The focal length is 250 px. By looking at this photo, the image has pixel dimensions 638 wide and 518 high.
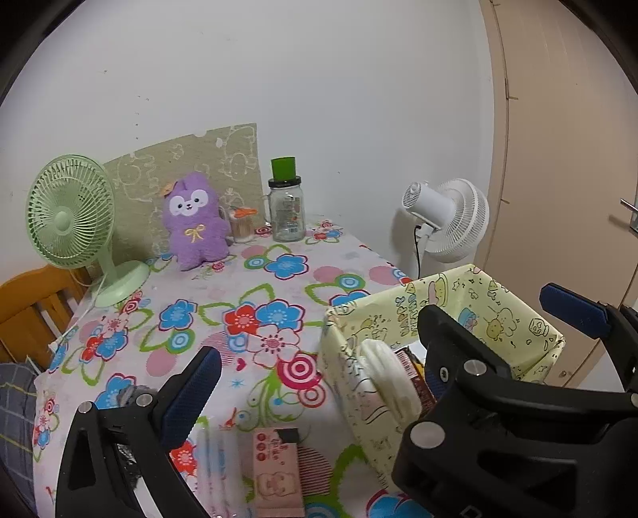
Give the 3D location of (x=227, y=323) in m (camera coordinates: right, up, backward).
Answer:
(-0.136, -0.065, -0.335)

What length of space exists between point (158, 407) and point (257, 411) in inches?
7.30

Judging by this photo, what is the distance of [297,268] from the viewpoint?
1.480ft

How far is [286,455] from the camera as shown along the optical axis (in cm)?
17.4

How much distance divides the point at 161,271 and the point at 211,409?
38.6 cm

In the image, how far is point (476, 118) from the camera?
0.742 metres

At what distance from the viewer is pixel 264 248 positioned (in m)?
0.529

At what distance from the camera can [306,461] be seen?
17.6 cm

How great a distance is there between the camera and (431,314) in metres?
0.092

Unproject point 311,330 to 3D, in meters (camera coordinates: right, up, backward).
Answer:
(-0.013, -0.069, -0.319)

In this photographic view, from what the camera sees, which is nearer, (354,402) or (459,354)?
(459,354)

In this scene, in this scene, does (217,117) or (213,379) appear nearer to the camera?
(213,379)

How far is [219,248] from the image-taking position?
488 mm

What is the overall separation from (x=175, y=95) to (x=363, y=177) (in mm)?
583

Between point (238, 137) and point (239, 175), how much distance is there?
4.00 inches

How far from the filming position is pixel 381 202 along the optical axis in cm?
77.5

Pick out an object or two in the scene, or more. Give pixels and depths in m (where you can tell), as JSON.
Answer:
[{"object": "pink tissue pack", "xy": [277, 470], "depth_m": 0.160}, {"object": "glass jar", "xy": [286, 211]}, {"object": "floral tablecloth", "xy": [255, 279], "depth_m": 0.429}, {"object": "green fan", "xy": [72, 223]}, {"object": "purple plush", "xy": [195, 221], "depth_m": 0.452}]

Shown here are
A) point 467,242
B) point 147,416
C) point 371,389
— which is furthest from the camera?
point 467,242
